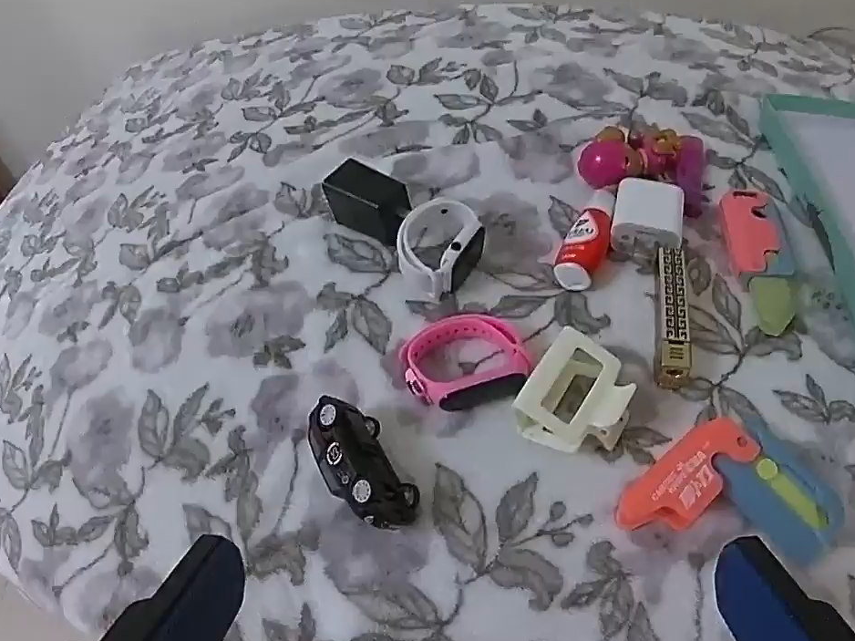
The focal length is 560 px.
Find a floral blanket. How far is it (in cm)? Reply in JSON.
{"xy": [106, 389], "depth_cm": 32.3}
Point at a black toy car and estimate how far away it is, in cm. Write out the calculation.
Pixel: (354, 468)
Edge pixels: (325, 483), (382, 450)
Apparent size = sqrt((382 - 325)^2 + (483 - 450)^2) = 66 px
Real size: about 3.1 cm
Distance = focal length * real size / apparent size = 560 * 3.1 / 66 = 26.3 cm
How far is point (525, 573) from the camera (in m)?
0.237
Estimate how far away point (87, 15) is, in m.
0.680
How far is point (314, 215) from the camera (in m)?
0.377
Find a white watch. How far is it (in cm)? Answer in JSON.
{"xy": [466, 245], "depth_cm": 30.2}
